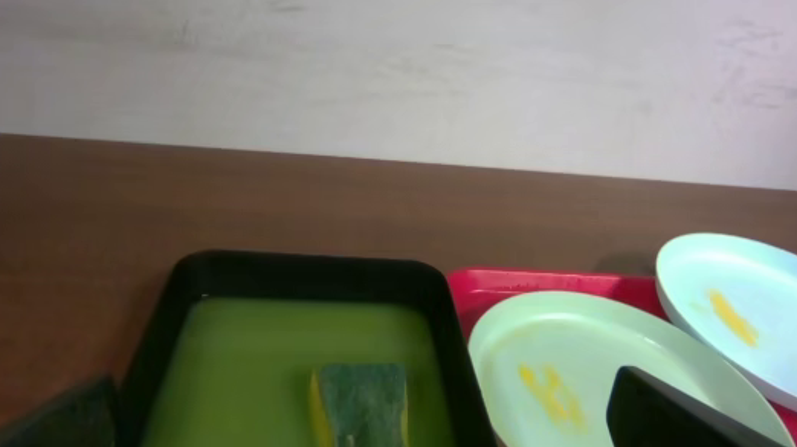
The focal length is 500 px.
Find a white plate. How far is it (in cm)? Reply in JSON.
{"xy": [562, 334], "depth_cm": 36.7}
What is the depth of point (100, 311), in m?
0.35
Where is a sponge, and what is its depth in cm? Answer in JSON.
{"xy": [359, 409], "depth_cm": 26.4}
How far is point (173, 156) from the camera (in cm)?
58.0
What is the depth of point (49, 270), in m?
0.38
